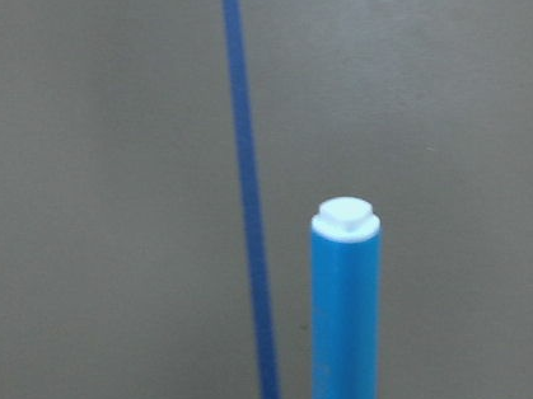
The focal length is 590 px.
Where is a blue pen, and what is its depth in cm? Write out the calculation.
Location: (346, 229)
Opposite edges: (313, 321), (377, 321)
Size in the image = 377 − 313 = 64 px
Actual size ≈ 1.5 cm
Distance from the camera = focal length × actual size ÷ size in the image = 590 × 1.5 ÷ 64 = 13.8 cm
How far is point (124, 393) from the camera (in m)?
0.311
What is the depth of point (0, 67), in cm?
36.0
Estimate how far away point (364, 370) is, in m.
0.138
